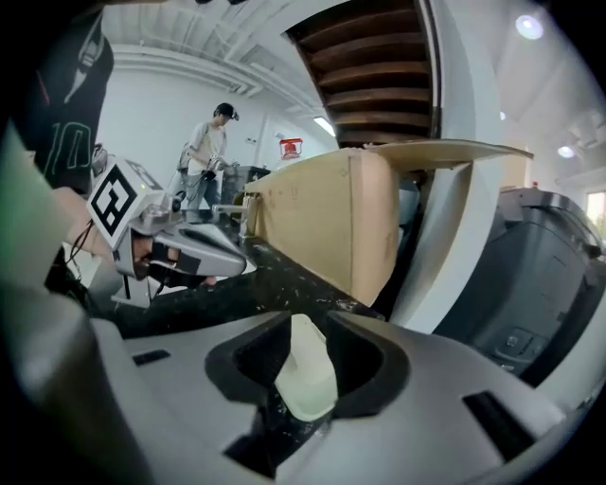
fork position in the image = Fork not visible.
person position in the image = 204,156
